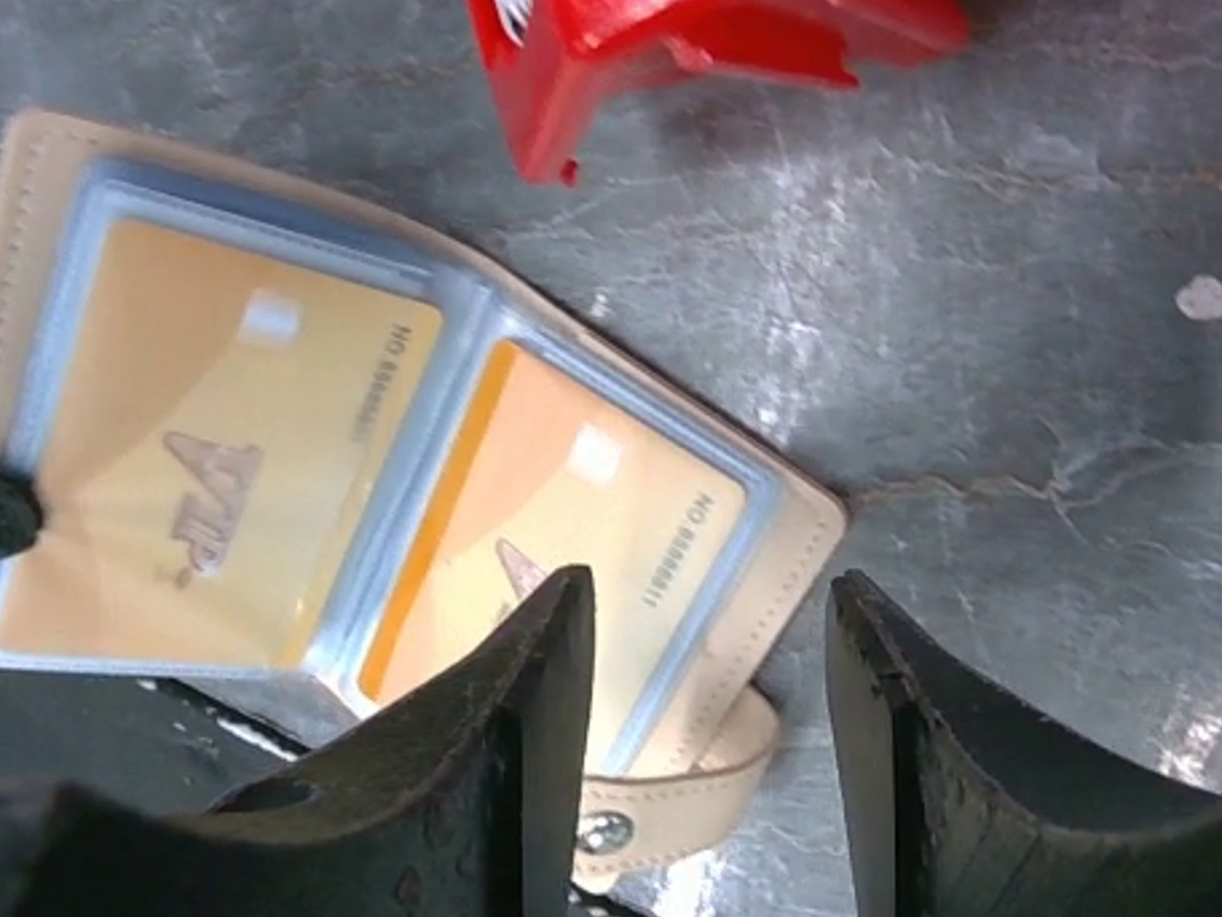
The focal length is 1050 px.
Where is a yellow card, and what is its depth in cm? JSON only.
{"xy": [239, 382], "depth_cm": 17.6}
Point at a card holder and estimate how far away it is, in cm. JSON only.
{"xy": [312, 441], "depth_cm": 18.9}
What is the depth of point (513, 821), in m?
0.087
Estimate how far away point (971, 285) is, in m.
0.162
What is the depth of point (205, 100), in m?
0.213
